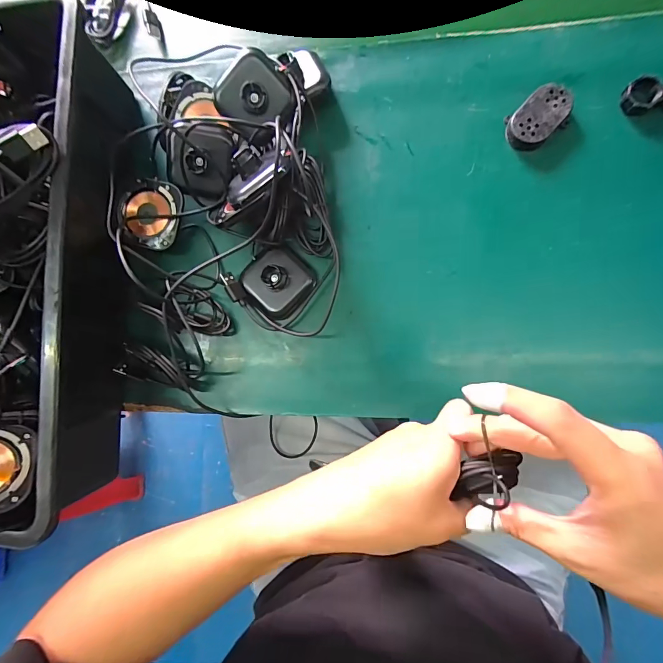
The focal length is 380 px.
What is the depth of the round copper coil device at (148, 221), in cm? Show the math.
Endpoints: (154, 182), (154, 251)
Actual size ~ 6.1 cm
Size in pixels = 251 - 182 = 69 px
Depth = focal length * actual size / size in pixels = 380 * 6.1 / 69 = 33.6 cm
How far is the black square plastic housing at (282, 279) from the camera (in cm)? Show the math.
Endpoints: (300, 258), (255, 306)
Actual size ~ 5.8 cm
Size in pixels = sqrt((300 - 255)**2 + (306 - 258)**2) = 66 px
Depth = focal length * actual size / size in pixels = 380 * 5.8 / 66 = 33.4 cm
